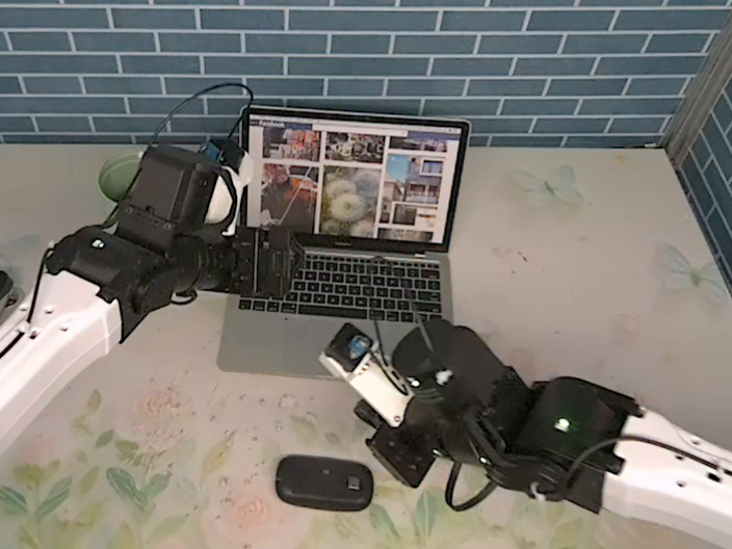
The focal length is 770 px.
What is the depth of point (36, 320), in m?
0.522
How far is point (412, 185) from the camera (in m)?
1.044
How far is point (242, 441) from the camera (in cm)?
92.0
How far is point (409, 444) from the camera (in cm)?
66.9
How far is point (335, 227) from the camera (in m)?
1.083
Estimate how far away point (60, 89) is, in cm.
117.9
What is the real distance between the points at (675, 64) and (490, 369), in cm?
79.5
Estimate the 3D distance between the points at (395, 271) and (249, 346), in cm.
23.5
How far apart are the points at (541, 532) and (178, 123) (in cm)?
78.0
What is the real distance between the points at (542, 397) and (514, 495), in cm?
38.1
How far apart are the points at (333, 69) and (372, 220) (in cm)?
23.6
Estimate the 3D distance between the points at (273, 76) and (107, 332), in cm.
68.4
